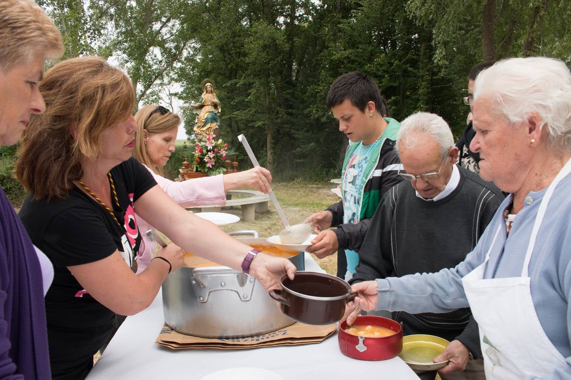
Would you say the soup ladle in bowl @ (289,230) lies more than 1 m from where the camera is?
Options: No | Yes
Yes

Compute the depth of the brown ceramic pot @ (313,297) in camera coordinates.
Options: 2.23 m | 3.50 m | 1.42 m
1.42 m

When you look at this photo, can you tell me which of the two, the large metal pot @ (222,300) or the surface at (400,264), is positioned farther away from the camera that took it?
Options: the surface at (400,264) | the large metal pot @ (222,300)
the surface at (400,264)

i need the depth for the red enamel pot @ (371,343)
Options: 1.68 m | 3.02 m
1.68 m

Please determine whether the surface at (149,121) is closer to the camera than the surface at (223,286).
Options: No | Yes
No

